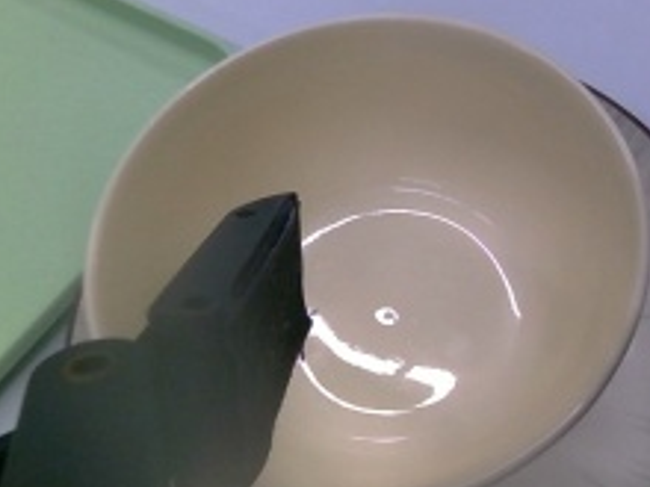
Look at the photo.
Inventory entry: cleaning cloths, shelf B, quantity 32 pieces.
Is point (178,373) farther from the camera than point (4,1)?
no

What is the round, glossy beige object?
A bowl

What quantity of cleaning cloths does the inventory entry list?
The entry lists 32 pieces.

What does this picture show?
A dark gripper reaches over an empty, shiny beige bowl, with a light green tray beside it on a pale surface.

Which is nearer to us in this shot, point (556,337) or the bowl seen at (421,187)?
point (556,337)

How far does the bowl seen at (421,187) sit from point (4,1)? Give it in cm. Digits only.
23.9

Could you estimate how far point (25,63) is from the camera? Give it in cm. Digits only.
29.1

